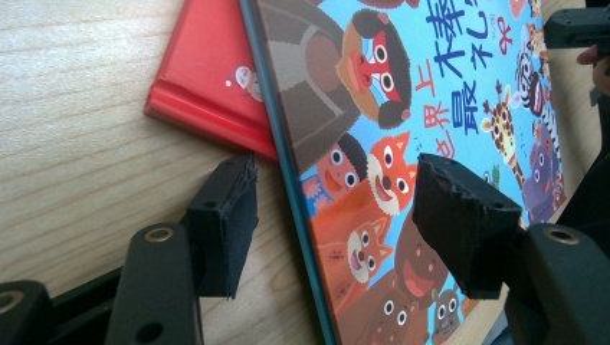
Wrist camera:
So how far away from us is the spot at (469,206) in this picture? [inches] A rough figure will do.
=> 3 inches
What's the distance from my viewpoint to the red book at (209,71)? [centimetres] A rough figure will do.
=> 9 centimetres
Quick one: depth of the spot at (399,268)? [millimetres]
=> 116 millimetres
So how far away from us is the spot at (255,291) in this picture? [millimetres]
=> 107 millimetres
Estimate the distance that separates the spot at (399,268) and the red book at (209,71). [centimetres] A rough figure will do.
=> 9 centimetres
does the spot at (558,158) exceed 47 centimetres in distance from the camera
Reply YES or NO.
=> NO
